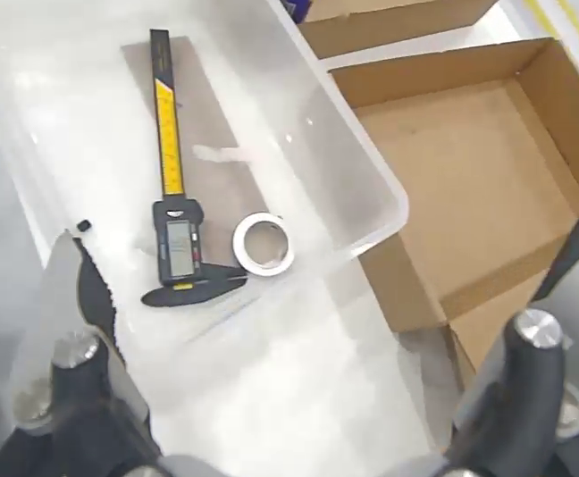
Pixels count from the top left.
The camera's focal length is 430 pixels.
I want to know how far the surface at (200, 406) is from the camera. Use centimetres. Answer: 29.6 cm.
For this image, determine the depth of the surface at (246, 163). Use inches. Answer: 14.0 in.
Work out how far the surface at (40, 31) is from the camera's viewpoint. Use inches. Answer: 13.2 in.
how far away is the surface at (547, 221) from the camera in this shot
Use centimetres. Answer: 44.3 cm.
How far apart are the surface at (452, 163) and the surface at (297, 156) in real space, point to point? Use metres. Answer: 0.175 m.
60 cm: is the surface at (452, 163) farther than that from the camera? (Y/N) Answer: N.
